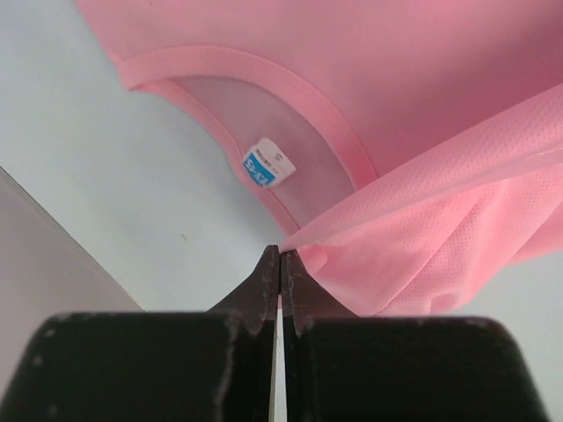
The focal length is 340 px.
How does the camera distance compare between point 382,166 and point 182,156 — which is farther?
point 182,156

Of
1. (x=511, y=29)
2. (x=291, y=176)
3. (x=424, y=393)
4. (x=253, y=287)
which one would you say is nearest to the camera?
(x=424, y=393)

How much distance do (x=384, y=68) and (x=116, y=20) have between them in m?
0.145

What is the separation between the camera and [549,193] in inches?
5.65

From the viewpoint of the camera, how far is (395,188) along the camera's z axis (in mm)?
119

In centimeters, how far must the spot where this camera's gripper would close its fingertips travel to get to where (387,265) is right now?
5.0

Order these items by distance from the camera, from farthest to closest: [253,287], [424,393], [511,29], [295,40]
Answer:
[295,40]
[511,29]
[253,287]
[424,393]

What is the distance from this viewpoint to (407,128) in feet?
0.546

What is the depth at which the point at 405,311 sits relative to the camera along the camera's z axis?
17.0cm

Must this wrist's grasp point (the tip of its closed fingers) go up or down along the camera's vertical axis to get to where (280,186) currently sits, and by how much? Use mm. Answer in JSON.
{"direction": "up", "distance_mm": 34}

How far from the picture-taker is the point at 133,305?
1.053 ft

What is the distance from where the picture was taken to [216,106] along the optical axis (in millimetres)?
192

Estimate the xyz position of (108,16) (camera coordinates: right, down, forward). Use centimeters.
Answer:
(-9.5, -10.7, 18.4)

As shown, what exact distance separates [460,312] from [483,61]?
14.1 cm

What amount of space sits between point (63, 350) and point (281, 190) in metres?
0.178

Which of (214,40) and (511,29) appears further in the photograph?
(214,40)

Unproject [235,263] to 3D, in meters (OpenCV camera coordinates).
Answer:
(-0.036, 0.036, 0.250)

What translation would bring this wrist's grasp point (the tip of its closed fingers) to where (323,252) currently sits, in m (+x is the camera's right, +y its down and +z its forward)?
(0.019, 0.000, 0.006)

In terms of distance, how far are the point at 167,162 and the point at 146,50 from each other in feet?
0.218

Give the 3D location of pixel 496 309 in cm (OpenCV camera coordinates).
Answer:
(12.6, 5.7, 20.2)

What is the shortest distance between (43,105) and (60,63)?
0.038 meters

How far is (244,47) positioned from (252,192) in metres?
0.082

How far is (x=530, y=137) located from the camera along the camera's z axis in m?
0.102

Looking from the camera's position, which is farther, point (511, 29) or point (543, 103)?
point (511, 29)

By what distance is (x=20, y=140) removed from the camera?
0.254 metres

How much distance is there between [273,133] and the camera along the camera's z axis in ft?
0.622

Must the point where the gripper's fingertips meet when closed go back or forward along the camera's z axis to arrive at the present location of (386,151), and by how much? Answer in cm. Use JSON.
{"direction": "forward", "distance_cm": 2.6}
